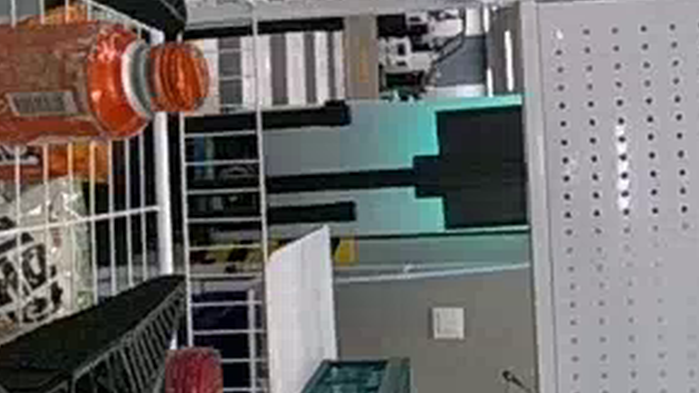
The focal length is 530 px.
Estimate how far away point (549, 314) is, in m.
0.46
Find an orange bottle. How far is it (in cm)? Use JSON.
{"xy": [61, 81], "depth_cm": 25.6}
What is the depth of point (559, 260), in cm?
46.1
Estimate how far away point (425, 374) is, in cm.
209.5
